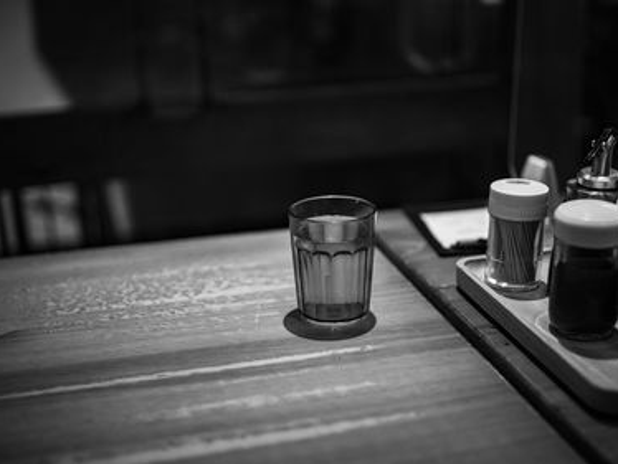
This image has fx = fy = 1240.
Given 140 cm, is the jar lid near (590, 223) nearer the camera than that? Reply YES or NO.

YES

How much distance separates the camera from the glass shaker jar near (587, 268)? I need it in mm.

roughly 900 mm

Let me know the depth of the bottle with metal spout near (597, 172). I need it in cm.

roughly 97.0 cm

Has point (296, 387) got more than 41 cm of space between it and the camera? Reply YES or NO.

YES

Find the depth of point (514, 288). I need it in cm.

roughly 100.1 cm

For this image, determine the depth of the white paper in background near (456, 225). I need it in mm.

roughly 1185 mm

